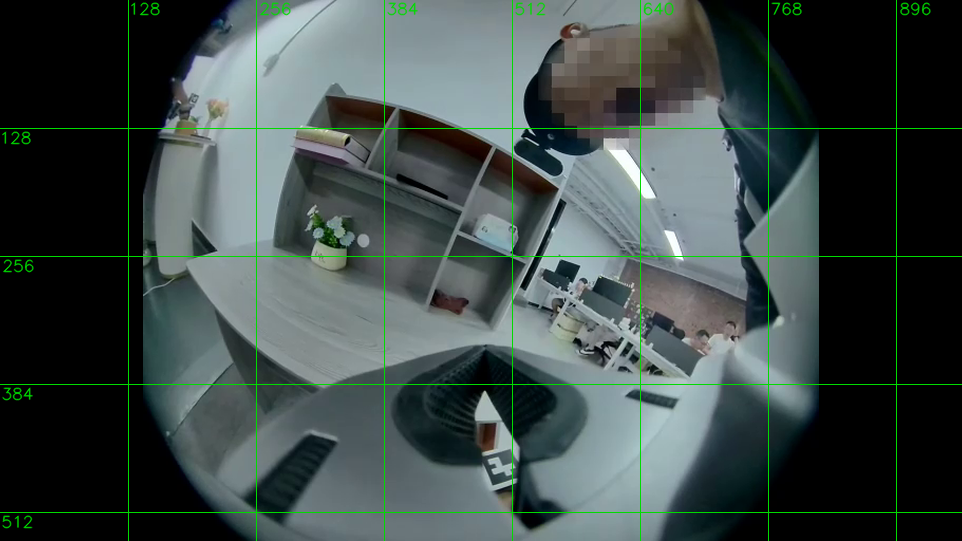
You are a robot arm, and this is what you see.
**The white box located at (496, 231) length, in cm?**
14.4 centimeters

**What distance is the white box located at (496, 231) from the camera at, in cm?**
49.0 centimeters

